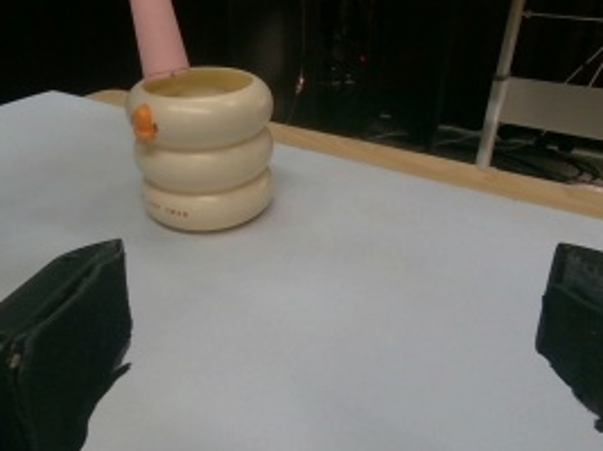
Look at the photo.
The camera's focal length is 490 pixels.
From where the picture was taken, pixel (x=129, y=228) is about 36.4 cm away.
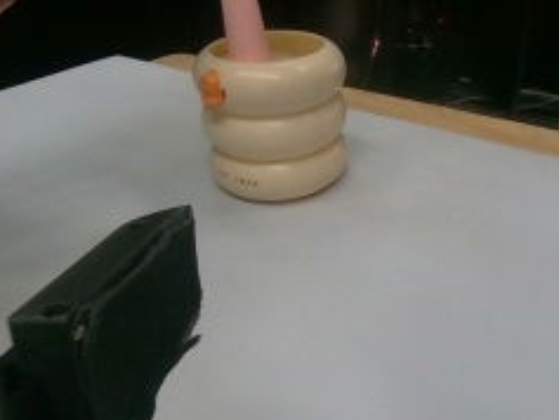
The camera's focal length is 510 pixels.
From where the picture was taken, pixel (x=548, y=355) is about 22.9 cm away.
